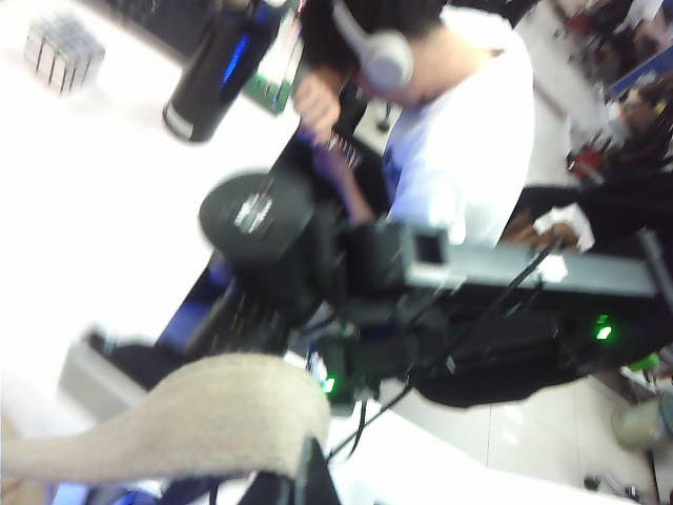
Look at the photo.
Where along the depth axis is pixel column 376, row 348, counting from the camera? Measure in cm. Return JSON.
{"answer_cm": 50.7}
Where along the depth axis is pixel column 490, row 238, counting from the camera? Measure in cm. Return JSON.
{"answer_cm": 101.9}
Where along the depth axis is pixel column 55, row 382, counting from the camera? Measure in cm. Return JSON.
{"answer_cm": 45.6}
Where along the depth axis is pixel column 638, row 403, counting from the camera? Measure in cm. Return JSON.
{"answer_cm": 271.5}
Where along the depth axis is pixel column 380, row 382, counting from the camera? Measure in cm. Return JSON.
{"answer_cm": 50.1}
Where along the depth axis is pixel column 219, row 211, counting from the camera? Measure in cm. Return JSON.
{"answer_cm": 26.2}
